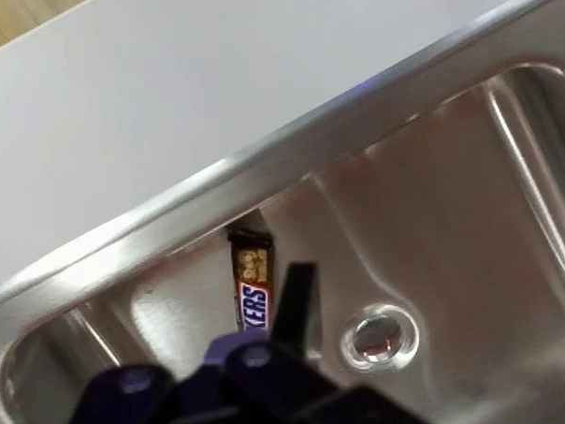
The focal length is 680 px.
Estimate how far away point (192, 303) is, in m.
0.544
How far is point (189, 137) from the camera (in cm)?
40.2
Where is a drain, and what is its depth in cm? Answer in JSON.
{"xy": [379, 343], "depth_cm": 58.3}
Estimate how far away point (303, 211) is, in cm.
53.8
